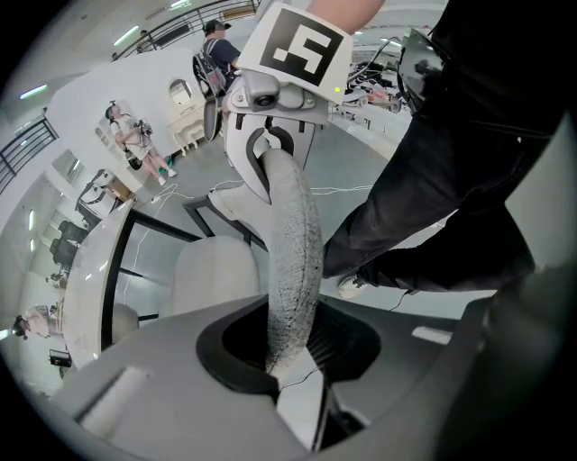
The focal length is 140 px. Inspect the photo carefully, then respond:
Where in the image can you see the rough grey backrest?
[293,252]

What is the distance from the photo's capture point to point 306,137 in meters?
0.128

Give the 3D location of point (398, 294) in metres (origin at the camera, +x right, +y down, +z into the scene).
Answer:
(0.753, 0.435, 0.672)

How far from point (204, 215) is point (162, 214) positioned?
87.3cm

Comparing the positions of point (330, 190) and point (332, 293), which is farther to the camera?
point (330, 190)

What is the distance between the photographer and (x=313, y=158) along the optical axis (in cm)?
146.4

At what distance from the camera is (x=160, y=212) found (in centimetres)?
158.0

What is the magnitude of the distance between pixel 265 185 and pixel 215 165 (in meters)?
2.214

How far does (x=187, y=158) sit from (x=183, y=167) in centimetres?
37.0

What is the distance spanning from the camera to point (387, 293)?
27.46 inches

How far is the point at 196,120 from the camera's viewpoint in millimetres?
2142

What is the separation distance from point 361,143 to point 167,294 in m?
2.832

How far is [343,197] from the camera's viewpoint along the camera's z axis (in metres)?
1.109

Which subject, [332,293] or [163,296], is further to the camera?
[163,296]

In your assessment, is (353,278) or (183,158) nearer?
(353,278)

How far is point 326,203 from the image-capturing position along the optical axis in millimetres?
1108

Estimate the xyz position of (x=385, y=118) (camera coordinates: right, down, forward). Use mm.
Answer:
(1343, -1443, 1214)

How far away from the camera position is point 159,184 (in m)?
2.091
